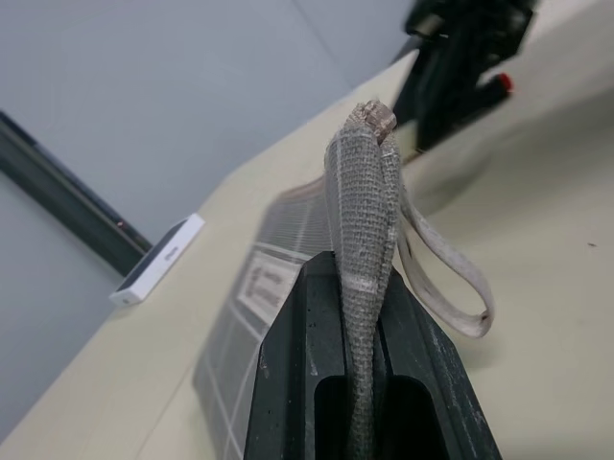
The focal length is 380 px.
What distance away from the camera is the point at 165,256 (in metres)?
0.608

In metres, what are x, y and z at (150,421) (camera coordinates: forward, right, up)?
(0.278, -0.115, -0.139)

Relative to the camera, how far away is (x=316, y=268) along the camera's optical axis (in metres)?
0.079

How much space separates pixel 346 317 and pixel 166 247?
23.39 inches

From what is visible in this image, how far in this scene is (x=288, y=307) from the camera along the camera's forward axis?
74 millimetres

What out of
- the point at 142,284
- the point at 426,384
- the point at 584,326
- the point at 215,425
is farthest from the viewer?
the point at 142,284

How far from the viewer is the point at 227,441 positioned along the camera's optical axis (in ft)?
0.633

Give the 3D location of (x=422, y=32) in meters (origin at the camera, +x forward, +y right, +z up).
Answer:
(0.206, 0.064, 0.110)

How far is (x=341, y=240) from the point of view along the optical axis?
0.072 m

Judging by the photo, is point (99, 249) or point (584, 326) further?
point (99, 249)

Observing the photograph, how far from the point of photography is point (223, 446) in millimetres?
193

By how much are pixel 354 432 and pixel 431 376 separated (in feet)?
0.052

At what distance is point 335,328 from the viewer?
0.065m

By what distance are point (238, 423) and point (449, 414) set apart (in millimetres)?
168

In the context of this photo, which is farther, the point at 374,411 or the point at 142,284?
the point at 142,284

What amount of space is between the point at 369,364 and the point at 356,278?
0.015 meters

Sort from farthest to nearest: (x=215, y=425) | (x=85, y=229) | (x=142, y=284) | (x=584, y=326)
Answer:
(x=85, y=229) → (x=142, y=284) → (x=215, y=425) → (x=584, y=326)

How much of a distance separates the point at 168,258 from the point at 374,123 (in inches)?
22.84

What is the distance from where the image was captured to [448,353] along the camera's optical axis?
0.064 metres

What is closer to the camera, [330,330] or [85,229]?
[330,330]

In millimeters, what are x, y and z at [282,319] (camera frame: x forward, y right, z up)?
(71, -4, -16)

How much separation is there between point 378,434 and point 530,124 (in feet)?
0.786

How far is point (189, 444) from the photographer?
8.69 inches
